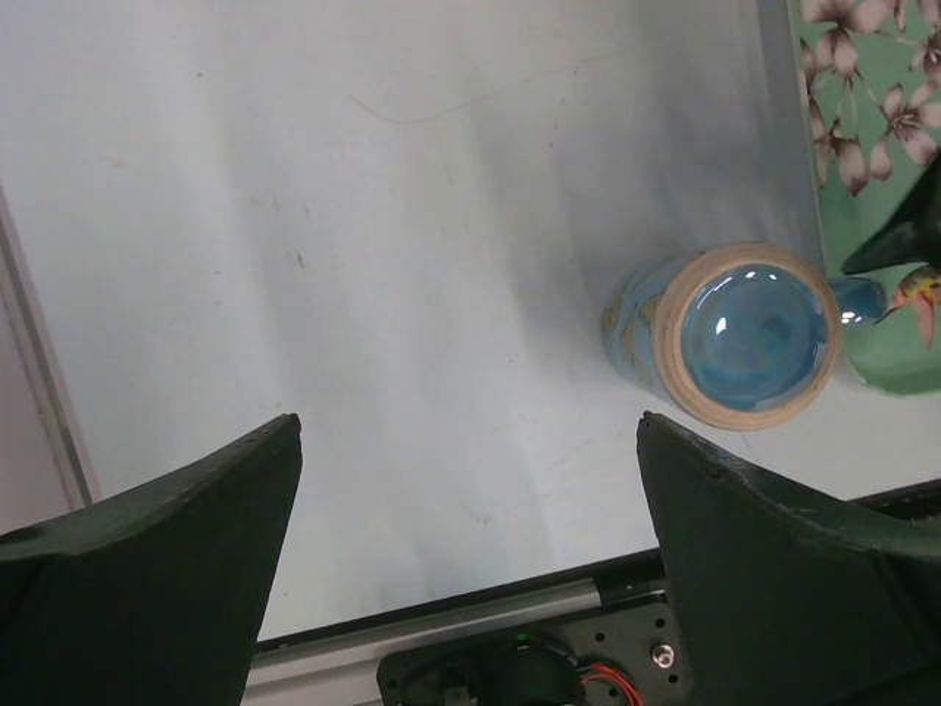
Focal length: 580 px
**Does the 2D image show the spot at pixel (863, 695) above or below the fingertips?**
below

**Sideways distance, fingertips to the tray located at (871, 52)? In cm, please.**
right by 23.8 centimetres

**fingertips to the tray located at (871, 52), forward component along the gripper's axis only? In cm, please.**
27.3 centimetres

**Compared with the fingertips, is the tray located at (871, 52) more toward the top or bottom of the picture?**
top

